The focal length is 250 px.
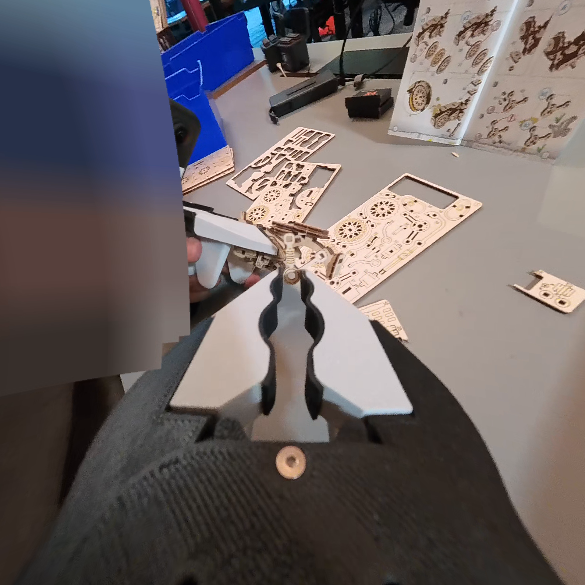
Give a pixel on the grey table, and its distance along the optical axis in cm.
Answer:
(459,332), 17.4 cm

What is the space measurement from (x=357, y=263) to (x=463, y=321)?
9.6cm

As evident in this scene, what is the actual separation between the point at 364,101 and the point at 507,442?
427 mm

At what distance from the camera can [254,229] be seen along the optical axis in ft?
0.59

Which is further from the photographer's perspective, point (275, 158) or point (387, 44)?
point (387, 44)

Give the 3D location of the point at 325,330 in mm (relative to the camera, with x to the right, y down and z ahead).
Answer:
(12, 14, 89)

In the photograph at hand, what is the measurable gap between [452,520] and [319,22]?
9.770 feet

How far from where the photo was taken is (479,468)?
2.07 inches

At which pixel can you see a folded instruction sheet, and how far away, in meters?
(494, 72), 0.230 meters

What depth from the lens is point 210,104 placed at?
421 millimetres

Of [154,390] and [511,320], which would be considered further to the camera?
[511,320]

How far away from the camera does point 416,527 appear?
0.137 ft

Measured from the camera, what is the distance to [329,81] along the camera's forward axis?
447 mm

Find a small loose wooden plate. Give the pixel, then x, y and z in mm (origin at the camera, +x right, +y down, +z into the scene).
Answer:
[551, 294], at (175, 1, 167)

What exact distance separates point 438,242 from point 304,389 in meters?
0.17

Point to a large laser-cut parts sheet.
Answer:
[402, 234]

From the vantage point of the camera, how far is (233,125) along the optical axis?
53.7 centimetres

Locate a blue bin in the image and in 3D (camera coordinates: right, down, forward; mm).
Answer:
(209, 72), at (-234, -616, 688)

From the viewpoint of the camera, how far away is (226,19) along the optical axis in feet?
2.40

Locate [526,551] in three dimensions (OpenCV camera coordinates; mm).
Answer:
(40, 44, 42)

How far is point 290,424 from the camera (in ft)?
0.58

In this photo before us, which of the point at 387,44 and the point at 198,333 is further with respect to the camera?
the point at 387,44
